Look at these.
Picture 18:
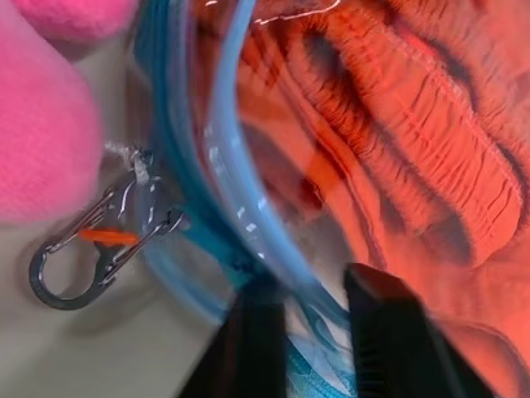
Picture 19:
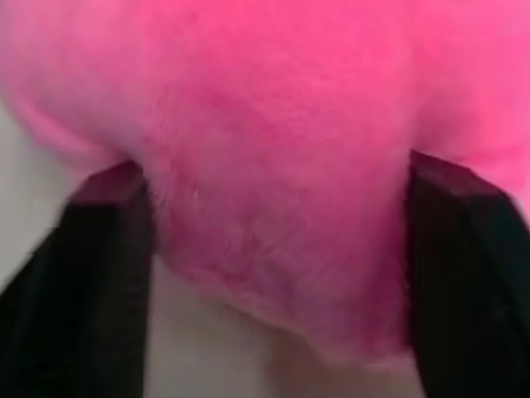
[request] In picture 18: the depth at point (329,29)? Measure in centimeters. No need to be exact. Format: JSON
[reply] {"value_cm": 14}
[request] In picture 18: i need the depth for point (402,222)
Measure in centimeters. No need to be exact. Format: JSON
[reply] {"value_cm": 14}
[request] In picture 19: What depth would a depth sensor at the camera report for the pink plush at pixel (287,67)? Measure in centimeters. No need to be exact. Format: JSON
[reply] {"value_cm": 8}
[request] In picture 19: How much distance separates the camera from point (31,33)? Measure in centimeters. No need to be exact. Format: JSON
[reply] {"value_cm": 9}
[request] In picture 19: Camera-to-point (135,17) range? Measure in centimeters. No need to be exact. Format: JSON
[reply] {"value_cm": 8}
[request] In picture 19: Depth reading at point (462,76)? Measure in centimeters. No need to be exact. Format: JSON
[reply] {"value_cm": 9}
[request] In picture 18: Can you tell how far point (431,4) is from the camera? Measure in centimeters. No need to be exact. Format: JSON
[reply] {"value_cm": 16}
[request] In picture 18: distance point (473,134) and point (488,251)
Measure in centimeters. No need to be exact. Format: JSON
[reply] {"value_cm": 4}
